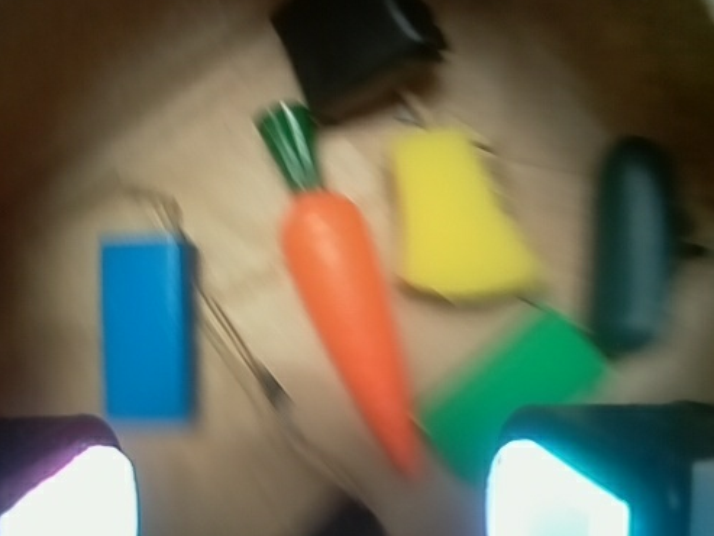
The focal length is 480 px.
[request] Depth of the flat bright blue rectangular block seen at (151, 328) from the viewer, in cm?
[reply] 14.9
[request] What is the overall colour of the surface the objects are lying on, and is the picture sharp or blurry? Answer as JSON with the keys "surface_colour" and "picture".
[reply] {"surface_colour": "light brown", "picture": "blurry"}
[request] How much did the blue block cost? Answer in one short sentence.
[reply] The photo can't tell us its price.
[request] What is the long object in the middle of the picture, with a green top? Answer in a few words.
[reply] an orange carrot, likely a toy
